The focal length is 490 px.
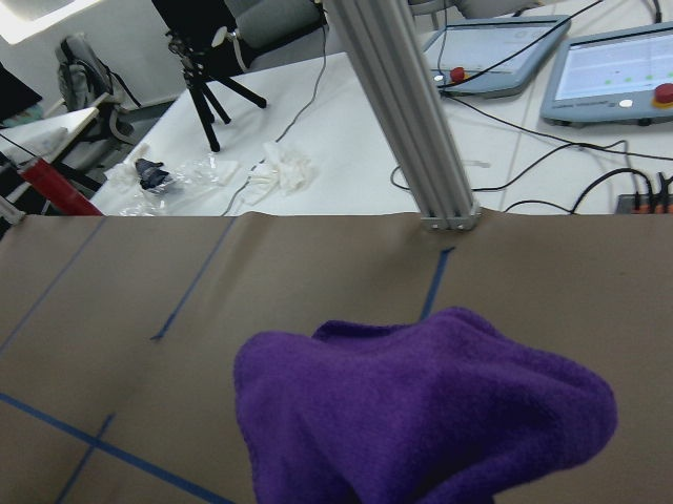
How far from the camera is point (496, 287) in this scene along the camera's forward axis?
0.523 meters

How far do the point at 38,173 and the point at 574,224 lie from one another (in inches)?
45.01

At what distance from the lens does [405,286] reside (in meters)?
0.580

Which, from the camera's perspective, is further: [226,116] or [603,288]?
[226,116]

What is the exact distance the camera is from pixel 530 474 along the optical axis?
0.486 feet

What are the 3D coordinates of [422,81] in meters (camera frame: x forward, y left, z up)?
(0.453, -0.079, 0.158)

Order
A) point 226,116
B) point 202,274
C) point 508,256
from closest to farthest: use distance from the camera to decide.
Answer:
1. point 508,256
2. point 202,274
3. point 226,116

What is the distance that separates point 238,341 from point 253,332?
0.080 feet

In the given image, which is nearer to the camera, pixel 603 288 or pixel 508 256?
pixel 603 288

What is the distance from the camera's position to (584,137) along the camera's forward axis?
0.747m

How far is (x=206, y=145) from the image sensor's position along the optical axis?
130.8cm

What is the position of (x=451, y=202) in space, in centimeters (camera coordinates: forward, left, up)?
(56.0, -13.1, 5.6)

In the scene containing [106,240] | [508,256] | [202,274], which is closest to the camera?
[508,256]

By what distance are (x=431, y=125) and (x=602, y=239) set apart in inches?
8.45

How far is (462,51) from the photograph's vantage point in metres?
1.001

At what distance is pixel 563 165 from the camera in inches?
28.72

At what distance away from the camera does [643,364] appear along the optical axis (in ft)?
1.352

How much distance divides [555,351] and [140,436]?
499 millimetres

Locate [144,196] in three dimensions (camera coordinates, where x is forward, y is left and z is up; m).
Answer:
(1.240, 0.492, 0.137)

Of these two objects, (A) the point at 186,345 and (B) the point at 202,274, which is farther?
(B) the point at 202,274

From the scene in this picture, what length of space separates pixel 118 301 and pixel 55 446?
9.66 inches

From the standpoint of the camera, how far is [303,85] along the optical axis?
1291 mm

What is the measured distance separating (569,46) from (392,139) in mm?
551
